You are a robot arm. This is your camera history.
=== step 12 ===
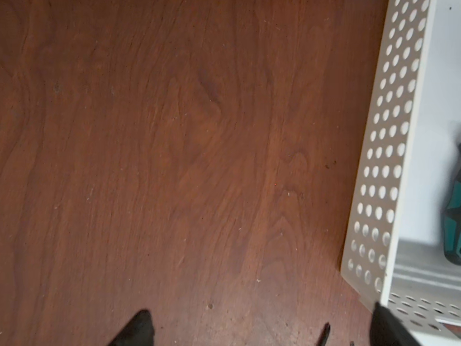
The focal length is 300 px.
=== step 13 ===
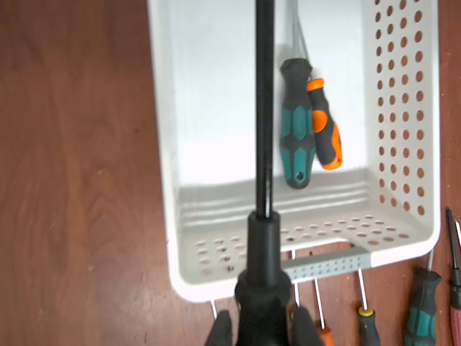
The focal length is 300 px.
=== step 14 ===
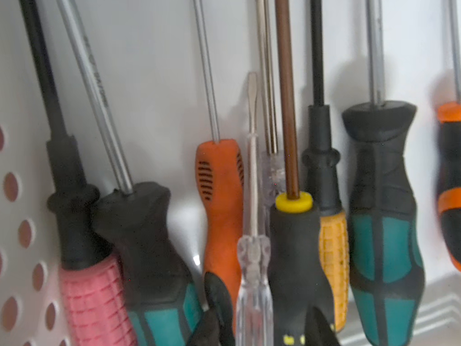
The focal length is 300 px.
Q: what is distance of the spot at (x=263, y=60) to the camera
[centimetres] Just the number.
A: 11.5
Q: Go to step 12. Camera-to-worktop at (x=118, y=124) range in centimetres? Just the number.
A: 26.6
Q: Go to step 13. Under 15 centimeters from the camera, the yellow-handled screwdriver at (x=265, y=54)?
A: Yep
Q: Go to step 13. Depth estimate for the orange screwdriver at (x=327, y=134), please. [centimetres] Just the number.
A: 26.2
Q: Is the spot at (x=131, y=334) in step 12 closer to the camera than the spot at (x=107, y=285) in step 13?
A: Yep
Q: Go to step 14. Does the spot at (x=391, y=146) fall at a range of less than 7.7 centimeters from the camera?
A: Nope
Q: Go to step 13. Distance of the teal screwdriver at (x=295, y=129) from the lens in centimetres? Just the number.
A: 25.9
